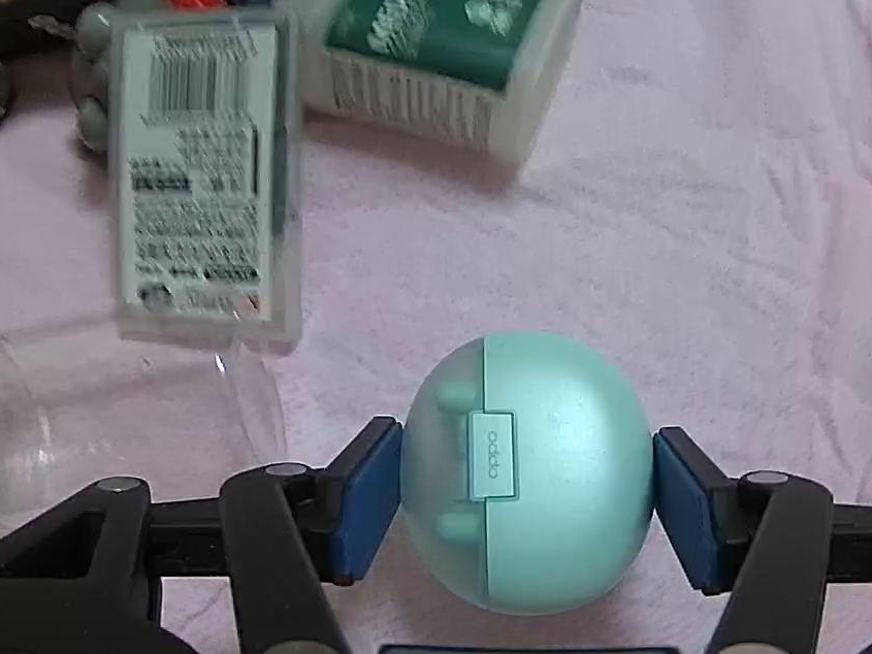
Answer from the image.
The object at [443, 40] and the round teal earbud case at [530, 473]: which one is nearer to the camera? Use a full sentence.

Checking the object at [443, 40] against the round teal earbud case at [530, 473], the one with less depth is the round teal earbud case.

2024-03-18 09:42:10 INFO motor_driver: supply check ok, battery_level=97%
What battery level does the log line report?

97%

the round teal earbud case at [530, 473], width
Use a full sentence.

In reality, the round teal earbud case at [530, 473] is 4.7 centimeters wide.

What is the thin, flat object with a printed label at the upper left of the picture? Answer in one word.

Box

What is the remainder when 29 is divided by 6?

The remainder is 5.

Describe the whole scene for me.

A black gripper with blue pads is closed around a smooth, rounded object above a pale pink, wrinkled cloth. Behind it are a clear plastic container and a couple of packages with barcodes, with a few darker items at the top left edge. The packages look a bit blurry.

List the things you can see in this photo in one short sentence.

There is a round teal case, a black and blue gripper, a clear plastic container, a flat box with a printed label, a green and white package, and a pink cloth.

